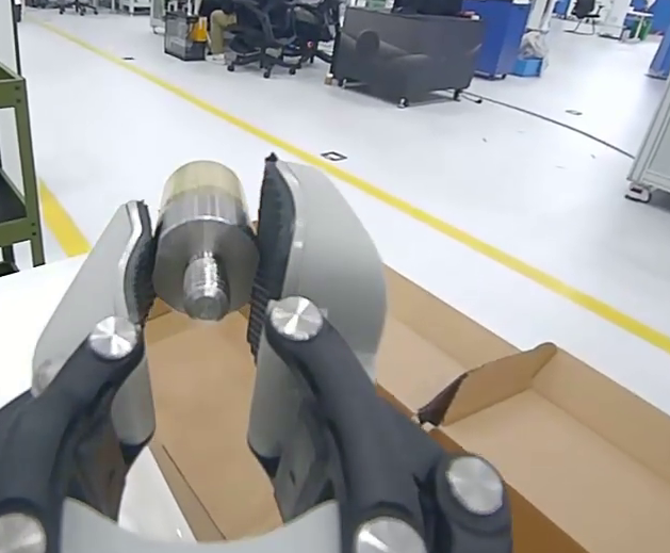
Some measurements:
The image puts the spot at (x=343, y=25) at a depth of 4.0 meters.
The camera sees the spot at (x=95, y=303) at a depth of 0.1 meters.
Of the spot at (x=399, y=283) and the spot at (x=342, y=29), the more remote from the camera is the spot at (x=342, y=29).
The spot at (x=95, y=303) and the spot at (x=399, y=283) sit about 0.7 meters from each other.
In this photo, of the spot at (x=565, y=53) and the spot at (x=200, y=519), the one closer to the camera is the spot at (x=200, y=519).
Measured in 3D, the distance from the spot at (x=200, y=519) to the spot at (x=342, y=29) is 4.2 meters.
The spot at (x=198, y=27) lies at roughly 4.2 meters from the camera.
